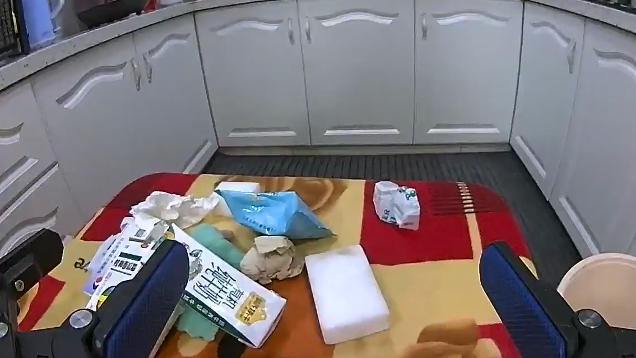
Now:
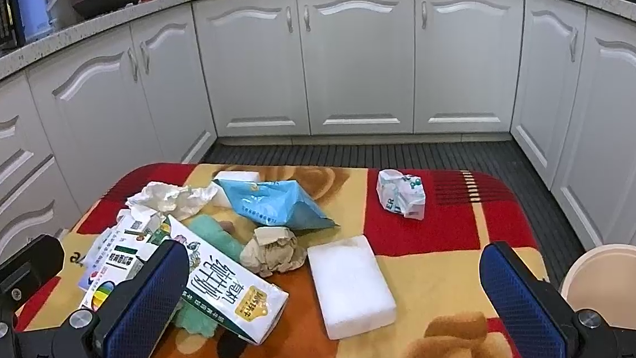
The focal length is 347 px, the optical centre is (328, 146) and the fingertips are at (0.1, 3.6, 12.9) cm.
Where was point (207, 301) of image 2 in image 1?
[208, 306]
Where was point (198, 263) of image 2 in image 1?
[200, 269]
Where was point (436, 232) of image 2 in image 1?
[430, 241]
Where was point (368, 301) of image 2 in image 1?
[363, 307]
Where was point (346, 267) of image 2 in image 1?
[342, 275]
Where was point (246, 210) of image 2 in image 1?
[246, 220]
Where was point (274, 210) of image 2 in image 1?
[273, 220]
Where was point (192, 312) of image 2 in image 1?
[194, 316]
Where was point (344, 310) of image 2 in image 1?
[340, 316]
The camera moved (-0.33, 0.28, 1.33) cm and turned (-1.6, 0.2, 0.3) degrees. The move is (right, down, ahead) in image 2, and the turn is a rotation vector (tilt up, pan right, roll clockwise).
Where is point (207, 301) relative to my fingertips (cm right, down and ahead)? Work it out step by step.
Same point in image 1: (208, 306)
Lens distortion: too large to triangulate
Depth by eye ≈ 23.0 cm
Right of the camera ≈ -9.1 cm
Down from the camera ≈ 11.7 cm
From the fingertips = (right, down, depth) - fingertips = (-9.1, 11.7, 23.0) - (0.1, 3.6, 12.9) = (-9.2, 8.1, 10.1) cm
Between the fingers? no
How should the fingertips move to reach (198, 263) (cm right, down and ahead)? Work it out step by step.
Same point in image 1: (200, 269)
Lens distortion: too large to triangulate
Depth by eye ≈ 24.5 cm
Right of the camera ≈ -10.1 cm
Down from the camera ≈ 9.1 cm
From the fingertips = (right, down, depth) - fingertips = (-10.1, 9.1, 24.5) - (0.1, 3.6, 12.9) = (-10.2, 5.5, 11.6) cm
Between the fingers? no
